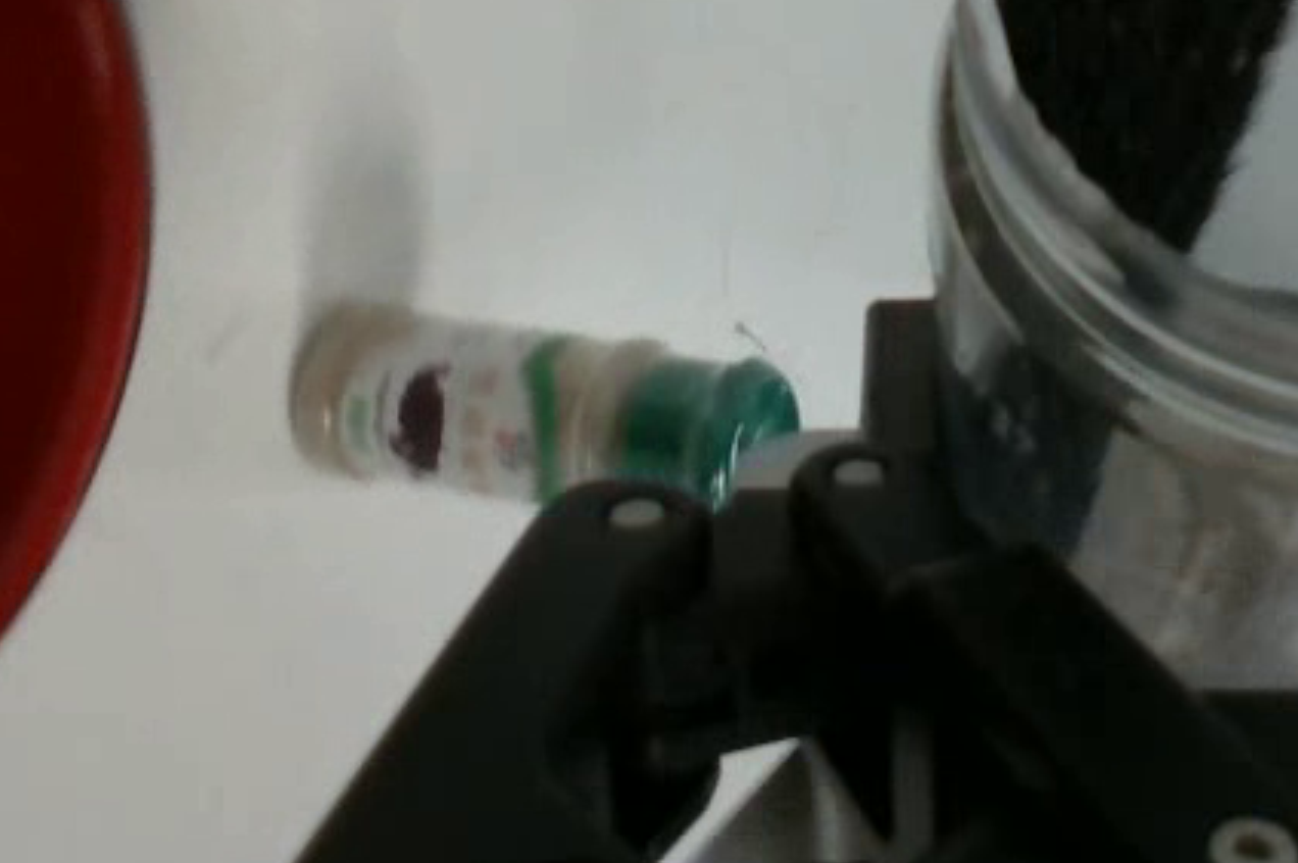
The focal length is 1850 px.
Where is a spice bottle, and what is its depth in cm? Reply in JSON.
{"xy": [528, 411], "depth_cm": 36.9}
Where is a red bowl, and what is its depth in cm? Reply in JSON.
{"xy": [26, 270], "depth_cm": 27.3}
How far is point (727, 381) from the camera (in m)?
0.361
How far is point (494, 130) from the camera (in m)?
0.448
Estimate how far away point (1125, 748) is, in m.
0.101
